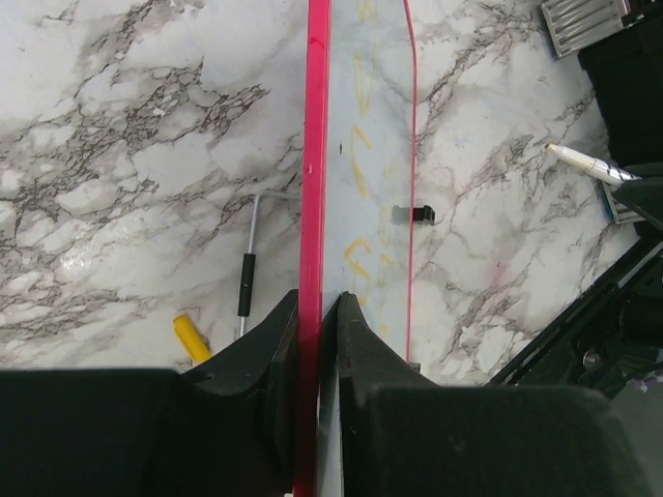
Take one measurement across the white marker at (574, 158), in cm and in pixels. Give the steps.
Real size ≈ 5.1 cm
Endpoints: (546, 146), (625, 180)
Size in pixels = √((625 − 546)² + (180 − 146)²) = 86 px
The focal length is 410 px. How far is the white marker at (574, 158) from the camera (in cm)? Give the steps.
Distance from the camera = focal length × real size ÷ size in pixels = 410 × 5.1 ÷ 86 = 24.3 cm
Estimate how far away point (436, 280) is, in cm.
42.1
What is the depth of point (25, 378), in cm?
3.6
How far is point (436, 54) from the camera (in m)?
0.410
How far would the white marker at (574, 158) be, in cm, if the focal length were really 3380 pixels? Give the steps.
Distance from the camera = focal length × real size ÷ size in pixels = 3380 × 5.1 ÷ 86 = 200.4 cm
